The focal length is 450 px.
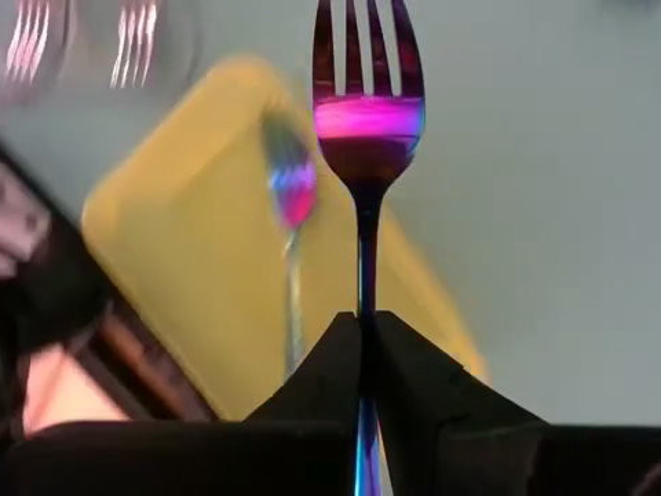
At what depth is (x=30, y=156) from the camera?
293mm

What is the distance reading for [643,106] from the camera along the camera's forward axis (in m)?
0.21

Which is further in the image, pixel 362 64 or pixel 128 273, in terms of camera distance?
pixel 128 273

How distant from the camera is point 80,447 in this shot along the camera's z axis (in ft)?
0.11

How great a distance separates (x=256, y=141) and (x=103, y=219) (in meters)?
0.11

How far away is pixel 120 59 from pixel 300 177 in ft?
0.42

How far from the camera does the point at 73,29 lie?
26.6 cm

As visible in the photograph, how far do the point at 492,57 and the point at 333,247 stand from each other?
0.425 ft

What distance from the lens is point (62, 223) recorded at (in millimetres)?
289

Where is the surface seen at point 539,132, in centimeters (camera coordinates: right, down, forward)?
(10.5, -5.8, 22.6)

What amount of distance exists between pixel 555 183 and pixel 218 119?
0.619 ft

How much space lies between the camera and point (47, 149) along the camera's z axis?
289mm

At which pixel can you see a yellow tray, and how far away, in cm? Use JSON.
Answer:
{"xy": [193, 193], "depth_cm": 27.5}

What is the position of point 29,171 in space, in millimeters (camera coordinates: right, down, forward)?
(-204, -52, 296)

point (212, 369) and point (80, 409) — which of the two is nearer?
point (212, 369)

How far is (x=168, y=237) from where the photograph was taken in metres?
0.28

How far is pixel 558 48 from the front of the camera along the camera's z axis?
215 mm

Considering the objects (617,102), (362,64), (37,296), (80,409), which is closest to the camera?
(362,64)

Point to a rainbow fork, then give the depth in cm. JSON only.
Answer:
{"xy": [364, 131], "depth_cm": 9.3}
